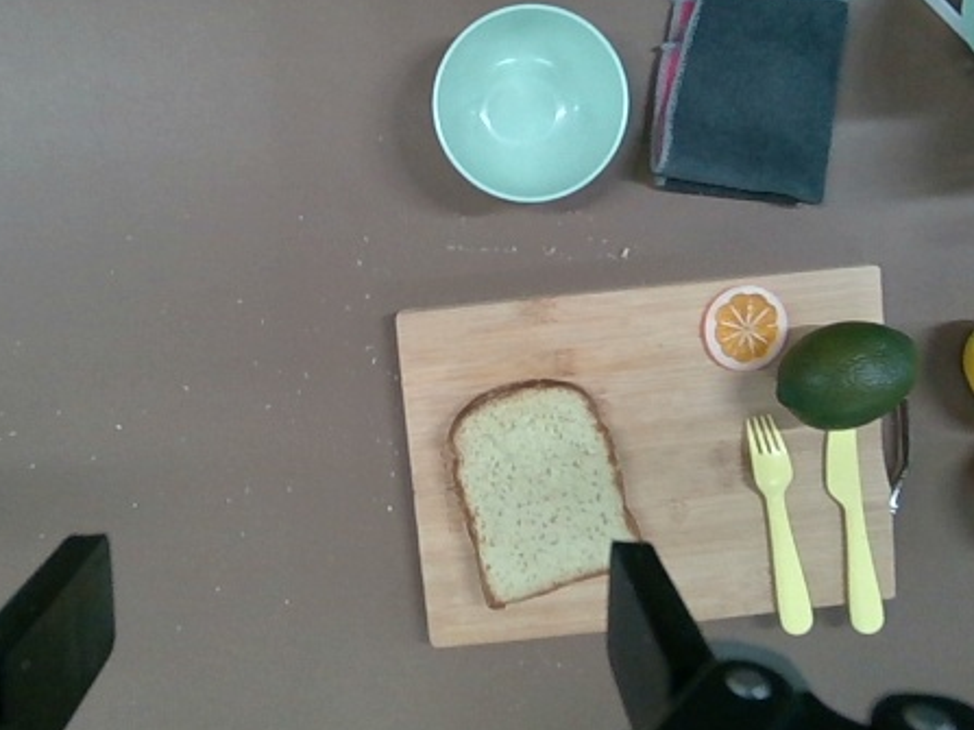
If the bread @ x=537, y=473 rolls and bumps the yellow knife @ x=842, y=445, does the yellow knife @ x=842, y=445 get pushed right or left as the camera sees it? Right
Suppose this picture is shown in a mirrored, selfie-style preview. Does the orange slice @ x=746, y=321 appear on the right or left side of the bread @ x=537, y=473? Left
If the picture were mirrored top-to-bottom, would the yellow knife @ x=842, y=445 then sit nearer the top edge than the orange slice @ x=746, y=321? Yes
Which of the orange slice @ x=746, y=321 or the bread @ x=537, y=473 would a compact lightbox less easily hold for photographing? The bread
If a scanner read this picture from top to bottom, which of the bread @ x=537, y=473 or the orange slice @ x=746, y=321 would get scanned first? The orange slice
